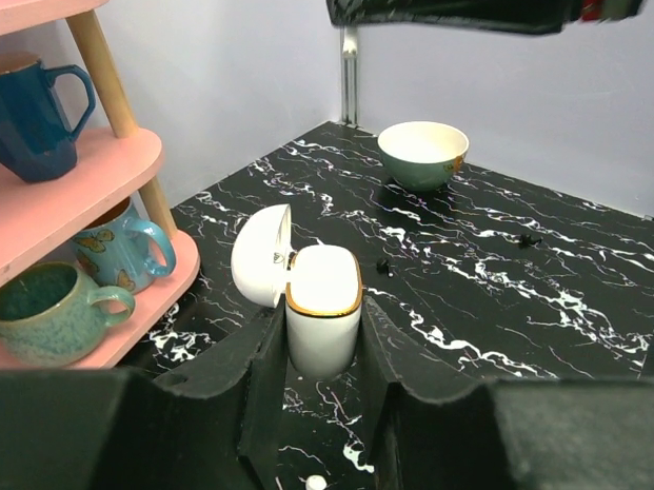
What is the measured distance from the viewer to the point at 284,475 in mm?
382

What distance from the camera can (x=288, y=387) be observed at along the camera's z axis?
17.77 inches

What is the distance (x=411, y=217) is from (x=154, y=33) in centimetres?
47.2

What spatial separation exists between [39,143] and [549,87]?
2.444 feet

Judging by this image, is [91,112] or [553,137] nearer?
[91,112]

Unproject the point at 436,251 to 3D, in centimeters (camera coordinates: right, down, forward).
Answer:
(16.2, 1.0, 60.9)

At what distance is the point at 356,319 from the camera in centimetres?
11.8

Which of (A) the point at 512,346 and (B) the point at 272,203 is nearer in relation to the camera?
(A) the point at 512,346

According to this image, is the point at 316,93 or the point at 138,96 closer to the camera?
the point at 138,96

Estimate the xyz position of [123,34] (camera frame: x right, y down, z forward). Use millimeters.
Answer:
(-277, -287, 558)

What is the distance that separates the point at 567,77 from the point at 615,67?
0.066 m

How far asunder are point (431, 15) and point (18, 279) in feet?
1.620

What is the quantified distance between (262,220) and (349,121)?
3.039 feet

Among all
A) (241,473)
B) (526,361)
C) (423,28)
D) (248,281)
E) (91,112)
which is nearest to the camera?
(241,473)

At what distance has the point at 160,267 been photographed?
1.726 feet

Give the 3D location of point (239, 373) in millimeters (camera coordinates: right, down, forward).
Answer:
(-16, 24, 75)

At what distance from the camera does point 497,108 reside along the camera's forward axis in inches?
30.37

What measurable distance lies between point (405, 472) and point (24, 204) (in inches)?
18.36

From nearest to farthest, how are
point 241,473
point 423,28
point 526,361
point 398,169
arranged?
1. point 241,473
2. point 526,361
3. point 398,169
4. point 423,28

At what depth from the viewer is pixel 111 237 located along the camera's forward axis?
468mm

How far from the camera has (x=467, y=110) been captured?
812 millimetres

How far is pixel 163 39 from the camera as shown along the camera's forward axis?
1.977 ft

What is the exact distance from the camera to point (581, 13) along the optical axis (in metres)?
0.128
